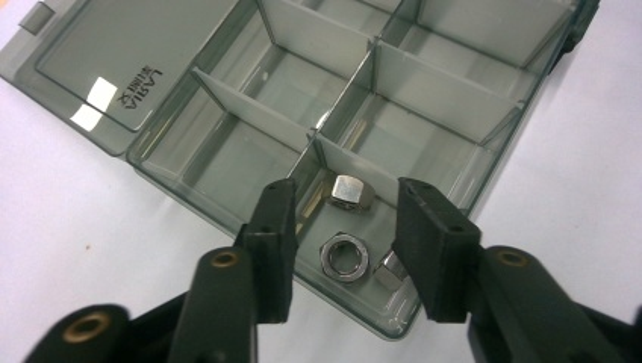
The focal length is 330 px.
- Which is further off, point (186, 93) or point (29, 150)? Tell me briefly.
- Probably point (29, 150).
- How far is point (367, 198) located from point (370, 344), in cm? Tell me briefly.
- That's roughly 6.6 cm.
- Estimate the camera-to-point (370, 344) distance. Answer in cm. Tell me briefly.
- Point (370, 344) sits about 14.8 cm away.
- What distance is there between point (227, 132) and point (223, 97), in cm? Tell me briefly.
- My estimate is 2.6 cm.
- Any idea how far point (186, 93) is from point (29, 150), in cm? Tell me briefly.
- Straight line: 12.0 cm.
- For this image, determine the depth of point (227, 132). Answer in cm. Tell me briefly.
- It's about 17.8 cm away.
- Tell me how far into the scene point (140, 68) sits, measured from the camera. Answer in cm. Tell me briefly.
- Somewhere near 19.4 cm.
